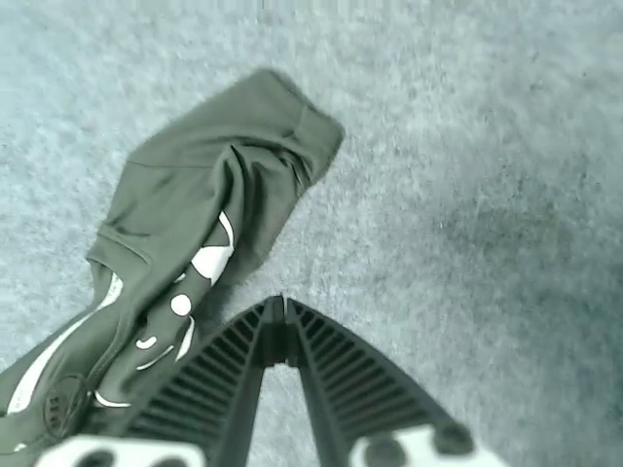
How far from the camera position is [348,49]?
28.7cm

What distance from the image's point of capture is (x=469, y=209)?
0.859ft

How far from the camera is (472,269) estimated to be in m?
0.257

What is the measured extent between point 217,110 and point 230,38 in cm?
5.8

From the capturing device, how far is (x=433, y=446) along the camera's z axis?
74mm

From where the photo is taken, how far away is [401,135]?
0.900 feet

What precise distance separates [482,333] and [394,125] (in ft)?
0.443

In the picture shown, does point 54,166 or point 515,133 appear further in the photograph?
point 54,166

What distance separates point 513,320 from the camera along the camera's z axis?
25.0 centimetres

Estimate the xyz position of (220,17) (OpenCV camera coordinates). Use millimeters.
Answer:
(-62, -150, 306)

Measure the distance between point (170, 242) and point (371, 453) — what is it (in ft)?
0.665

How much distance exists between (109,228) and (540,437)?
284mm

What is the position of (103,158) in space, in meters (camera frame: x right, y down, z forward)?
(-0.142, -0.053, 0.305)

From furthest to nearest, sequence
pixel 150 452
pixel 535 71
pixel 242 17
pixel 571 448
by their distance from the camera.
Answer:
pixel 242 17
pixel 535 71
pixel 571 448
pixel 150 452

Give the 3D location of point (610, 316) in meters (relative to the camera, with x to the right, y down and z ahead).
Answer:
(0.166, 0.045, 0.242)

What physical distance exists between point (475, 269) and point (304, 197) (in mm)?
111

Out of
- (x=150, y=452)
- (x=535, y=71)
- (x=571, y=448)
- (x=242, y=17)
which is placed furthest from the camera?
(x=242, y=17)

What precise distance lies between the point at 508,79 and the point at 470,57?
2.7cm

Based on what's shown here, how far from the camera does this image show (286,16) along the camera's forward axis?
0.297m

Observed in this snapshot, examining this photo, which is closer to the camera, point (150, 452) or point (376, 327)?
point (150, 452)

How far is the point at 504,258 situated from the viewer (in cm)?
25.5

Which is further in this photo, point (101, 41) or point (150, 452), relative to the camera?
point (101, 41)

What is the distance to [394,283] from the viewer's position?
0.862 feet
